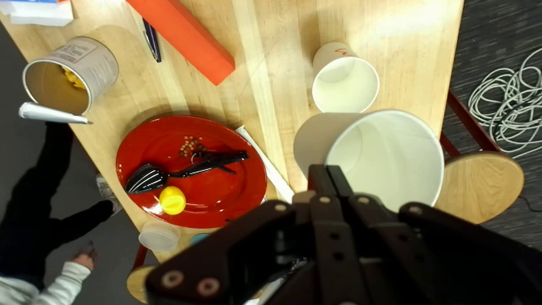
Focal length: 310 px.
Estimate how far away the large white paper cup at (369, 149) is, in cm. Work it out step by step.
Real size ~ 10.1 cm
Edges: (303, 124), (442, 178)
Apparent size = sqrt((442 - 303)**2 + (178 - 124)**2) = 149 px
Depth = focal length * real size / apparent size = 310 * 10.1 / 149 = 21.0 cm
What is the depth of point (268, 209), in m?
0.116
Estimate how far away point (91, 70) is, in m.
0.383
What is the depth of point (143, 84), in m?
0.458
